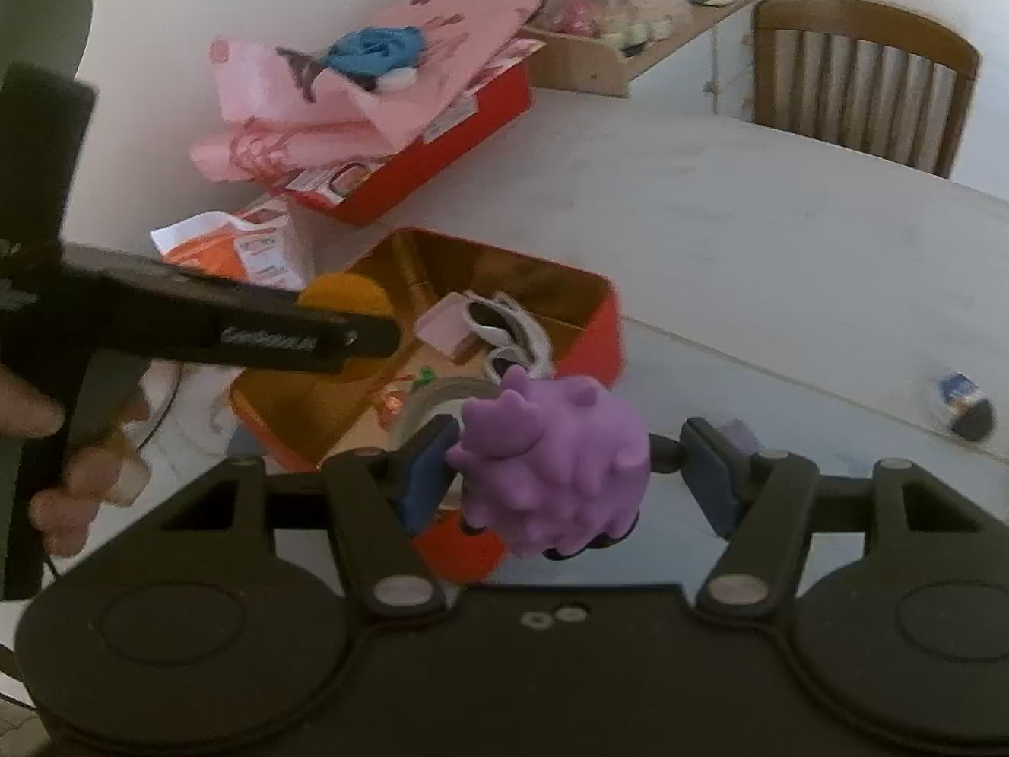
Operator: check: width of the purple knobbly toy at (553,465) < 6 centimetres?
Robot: yep
